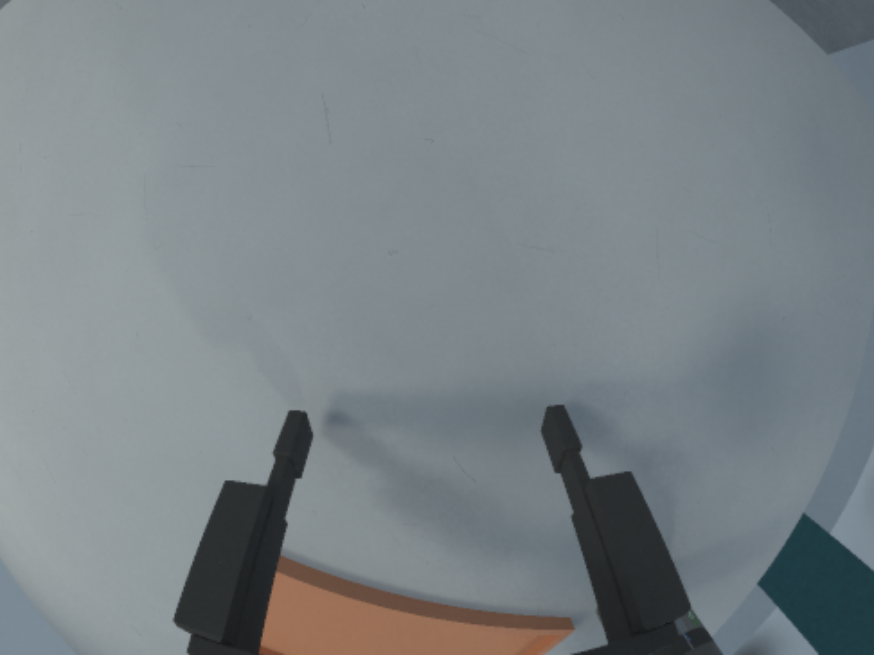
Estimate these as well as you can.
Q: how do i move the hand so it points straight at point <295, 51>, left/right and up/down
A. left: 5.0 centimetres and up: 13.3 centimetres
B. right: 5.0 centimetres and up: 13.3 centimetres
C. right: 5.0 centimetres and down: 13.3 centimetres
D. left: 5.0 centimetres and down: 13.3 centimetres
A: A. left: 5.0 centimetres and up: 13.3 centimetres
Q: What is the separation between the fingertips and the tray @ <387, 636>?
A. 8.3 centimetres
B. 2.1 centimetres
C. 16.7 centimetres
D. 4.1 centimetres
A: C. 16.7 centimetres
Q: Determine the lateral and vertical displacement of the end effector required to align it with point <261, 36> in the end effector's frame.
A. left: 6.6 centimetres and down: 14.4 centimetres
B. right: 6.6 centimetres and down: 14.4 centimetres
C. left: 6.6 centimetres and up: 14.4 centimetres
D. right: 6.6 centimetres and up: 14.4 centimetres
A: C. left: 6.6 centimetres and up: 14.4 centimetres
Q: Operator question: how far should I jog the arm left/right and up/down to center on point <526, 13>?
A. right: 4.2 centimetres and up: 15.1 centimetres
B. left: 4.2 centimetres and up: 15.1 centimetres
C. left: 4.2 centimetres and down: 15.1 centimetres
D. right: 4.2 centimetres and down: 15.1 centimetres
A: A. right: 4.2 centimetres and up: 15.1 centimetres
